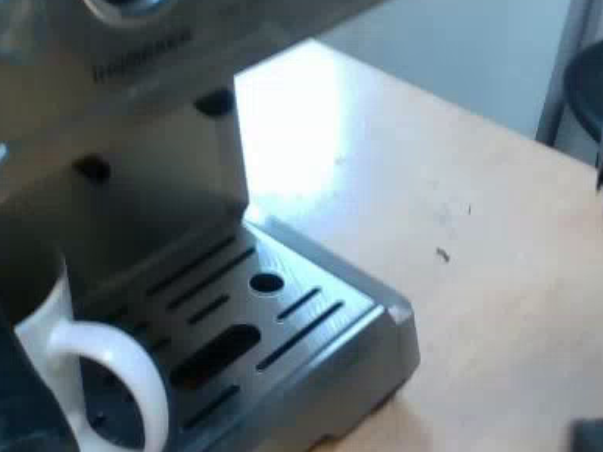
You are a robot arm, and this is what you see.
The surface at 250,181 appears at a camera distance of 66.4 cm.
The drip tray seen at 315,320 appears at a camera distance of 47.6 cm.
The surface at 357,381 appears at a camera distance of 47.0 cm.
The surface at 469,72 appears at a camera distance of 132.9 cm.
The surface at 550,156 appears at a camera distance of 70.9 cm.
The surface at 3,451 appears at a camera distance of 22.9 cm.
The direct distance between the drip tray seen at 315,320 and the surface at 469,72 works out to 92.0 cm.
